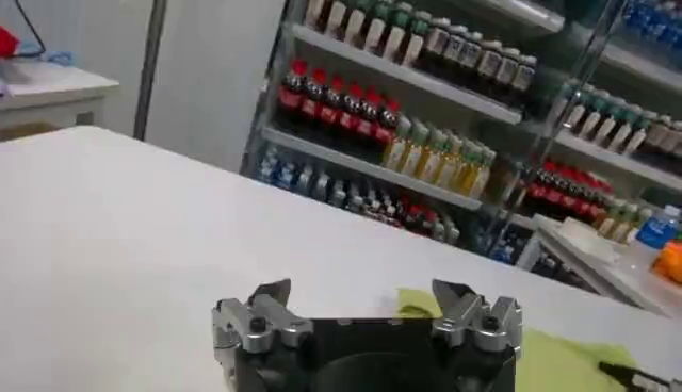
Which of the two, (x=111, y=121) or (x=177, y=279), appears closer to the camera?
(x=177, y=279)

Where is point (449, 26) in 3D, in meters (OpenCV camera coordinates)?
(0.375, -0.612, 1.227)

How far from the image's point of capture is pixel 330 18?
3.871 ft

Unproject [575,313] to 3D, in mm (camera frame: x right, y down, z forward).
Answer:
(379, 183, 565)

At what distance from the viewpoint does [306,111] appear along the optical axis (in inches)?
49.04

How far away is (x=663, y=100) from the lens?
1503 millimetres

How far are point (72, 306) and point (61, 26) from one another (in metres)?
1.982

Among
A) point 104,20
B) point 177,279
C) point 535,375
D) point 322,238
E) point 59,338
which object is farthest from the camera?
point 104,20

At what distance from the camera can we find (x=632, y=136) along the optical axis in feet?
4.573

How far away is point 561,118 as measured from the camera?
1180 millimetres

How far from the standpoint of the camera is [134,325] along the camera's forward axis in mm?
258

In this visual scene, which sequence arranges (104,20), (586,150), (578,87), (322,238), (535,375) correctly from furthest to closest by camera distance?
(104,20) → (586,150) → (578,87) → (322,238) → (535,375)

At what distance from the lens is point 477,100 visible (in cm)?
125.3

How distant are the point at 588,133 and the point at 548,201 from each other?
30.7cm

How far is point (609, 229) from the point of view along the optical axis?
1481mm

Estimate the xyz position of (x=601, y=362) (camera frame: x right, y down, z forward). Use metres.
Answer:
(0.317, 0.198, 0.427)

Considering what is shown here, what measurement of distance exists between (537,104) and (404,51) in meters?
0.516

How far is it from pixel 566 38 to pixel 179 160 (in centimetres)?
132.8

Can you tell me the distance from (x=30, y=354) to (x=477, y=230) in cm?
136.8

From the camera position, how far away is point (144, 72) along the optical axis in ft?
5.569

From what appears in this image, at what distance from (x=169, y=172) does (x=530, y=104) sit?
1.267 m

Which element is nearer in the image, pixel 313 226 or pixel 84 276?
pixel 84 276

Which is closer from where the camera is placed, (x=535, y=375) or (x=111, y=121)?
(x=535, y=375)
